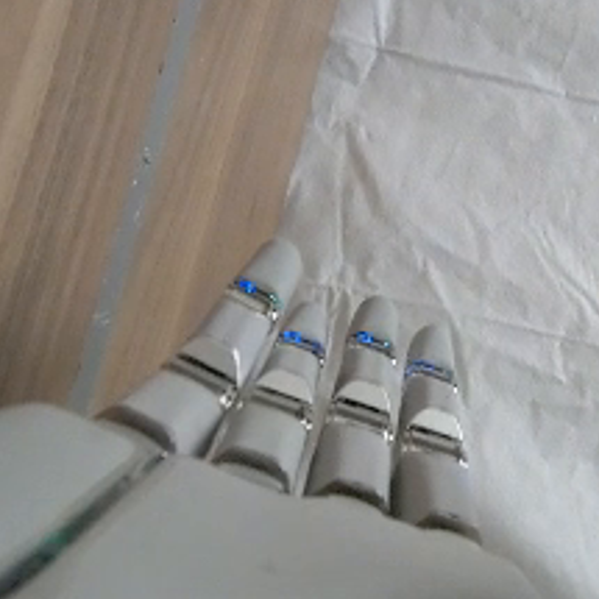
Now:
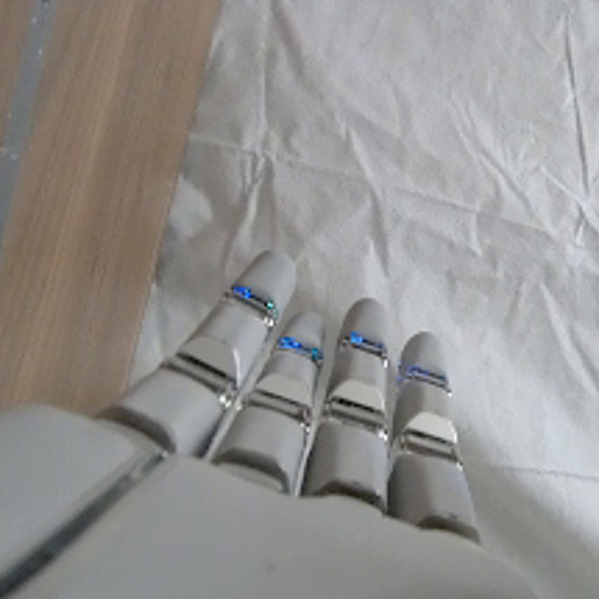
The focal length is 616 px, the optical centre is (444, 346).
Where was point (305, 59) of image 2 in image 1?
[380, 193]
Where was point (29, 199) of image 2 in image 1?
[116, 364]
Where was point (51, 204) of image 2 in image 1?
[136, 365]
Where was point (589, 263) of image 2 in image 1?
out of view
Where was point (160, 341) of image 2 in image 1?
hidden
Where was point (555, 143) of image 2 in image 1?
out of view
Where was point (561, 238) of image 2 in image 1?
out of view
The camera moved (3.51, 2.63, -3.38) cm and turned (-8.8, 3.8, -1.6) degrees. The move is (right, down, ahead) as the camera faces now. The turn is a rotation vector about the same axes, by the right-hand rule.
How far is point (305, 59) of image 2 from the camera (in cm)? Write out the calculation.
In image 1: (380, 193)
Lens distortion: small, but non-square pixels can throw off triangulation
Estimated depth: about 51.8 cm
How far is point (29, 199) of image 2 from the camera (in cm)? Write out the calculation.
In image 1: (116, 364)
Lens distortion: small, but non-square pixels can throw off triangulation
Estimated depth: about 28.7 cm
